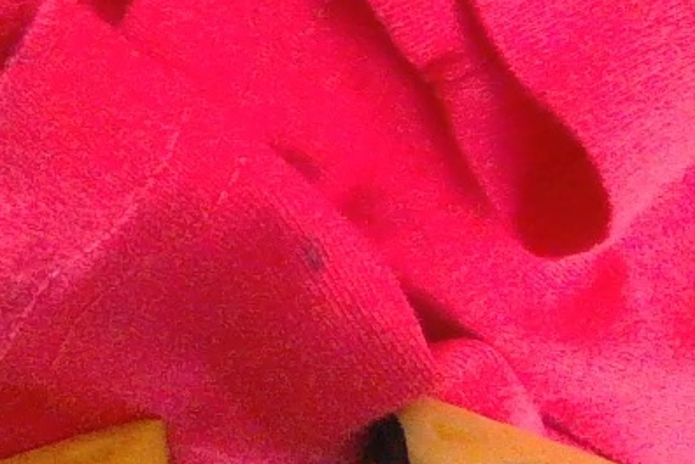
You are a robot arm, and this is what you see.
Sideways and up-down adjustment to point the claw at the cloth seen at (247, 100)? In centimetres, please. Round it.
left: 0; up: 5
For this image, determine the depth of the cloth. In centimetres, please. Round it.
8
